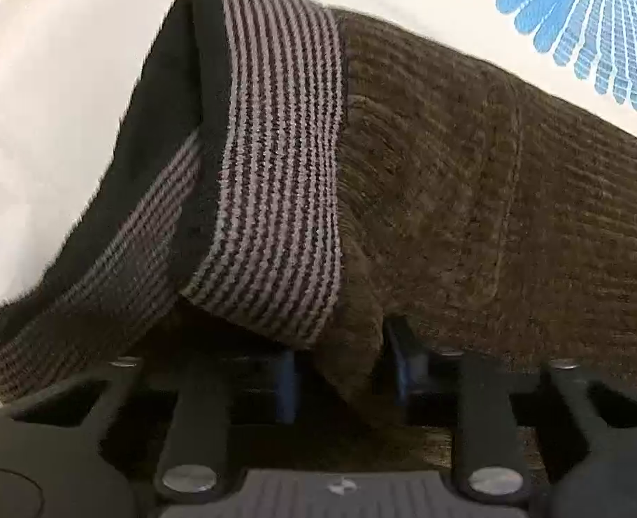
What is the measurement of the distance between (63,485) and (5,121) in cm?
19.1

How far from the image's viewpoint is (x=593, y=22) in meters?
0.261

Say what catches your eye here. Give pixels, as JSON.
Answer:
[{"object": "brown corduroy pants", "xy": [536, 190]}]

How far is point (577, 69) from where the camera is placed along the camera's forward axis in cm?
25.6

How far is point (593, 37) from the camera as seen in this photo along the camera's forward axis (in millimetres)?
261

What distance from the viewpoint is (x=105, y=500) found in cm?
5.8

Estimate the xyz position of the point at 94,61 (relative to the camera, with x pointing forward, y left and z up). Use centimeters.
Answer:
(20.3, 10.0, 8.4)

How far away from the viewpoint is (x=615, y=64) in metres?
0.264

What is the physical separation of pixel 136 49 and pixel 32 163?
68mm

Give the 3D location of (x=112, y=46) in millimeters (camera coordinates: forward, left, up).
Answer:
(205, 92, 91)

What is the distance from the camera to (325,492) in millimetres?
63

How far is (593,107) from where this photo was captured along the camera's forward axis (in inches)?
10.19

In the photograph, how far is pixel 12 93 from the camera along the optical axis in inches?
7.64
